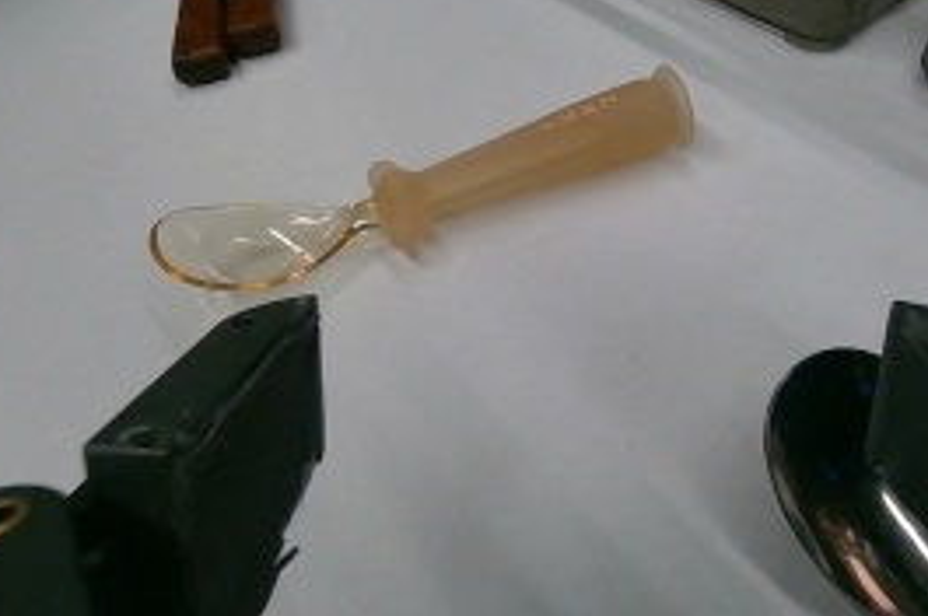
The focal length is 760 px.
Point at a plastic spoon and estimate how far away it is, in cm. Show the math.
Position in the image: (246, 243)
Edges: (167, 269), (691, 113)
Size in pixels = √((691 - 167)² + (269 - 113)²) = 547 px
Actual size ≈ 13.2 cm
Depth = focal length · actual size / size in pixels = 760 · 13.2 / 547 = 18.3 cm
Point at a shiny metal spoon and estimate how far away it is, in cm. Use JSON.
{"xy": [873, 554], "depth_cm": 11.2}
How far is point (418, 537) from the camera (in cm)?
13.6
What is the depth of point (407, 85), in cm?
22.3
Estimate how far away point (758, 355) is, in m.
0.154
